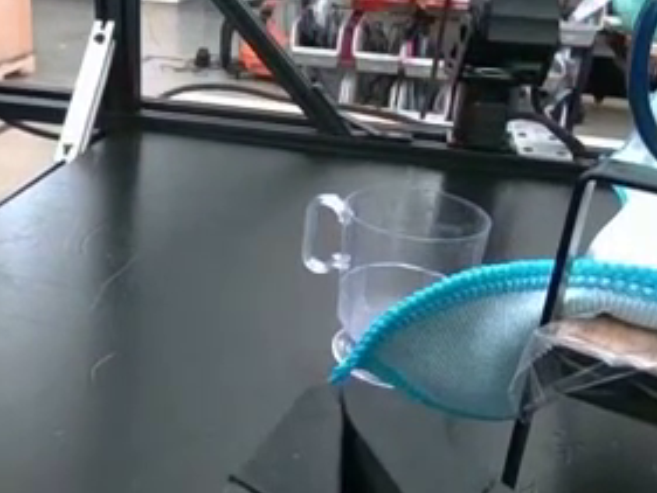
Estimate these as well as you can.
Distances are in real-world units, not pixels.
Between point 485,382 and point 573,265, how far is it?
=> about 4.2 centimeters
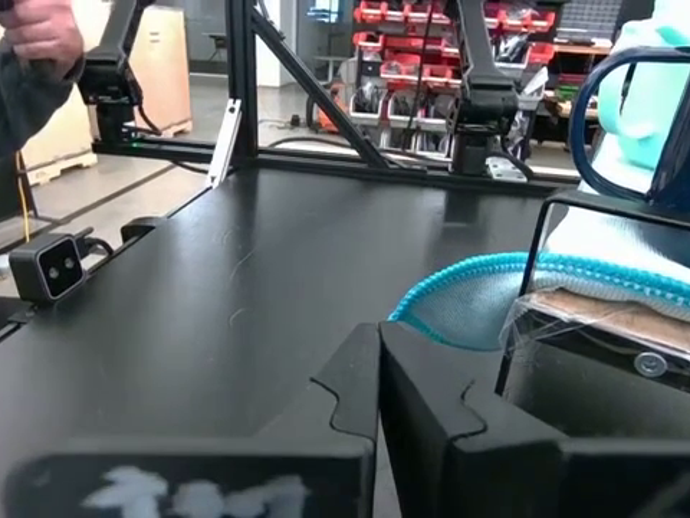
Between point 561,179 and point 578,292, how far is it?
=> about 64.5 centimeters
